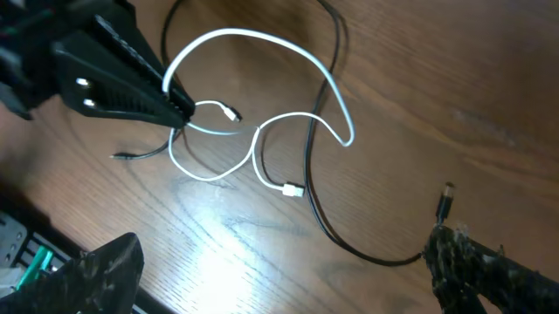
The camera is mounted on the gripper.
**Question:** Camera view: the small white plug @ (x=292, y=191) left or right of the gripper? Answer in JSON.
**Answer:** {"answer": "right"}

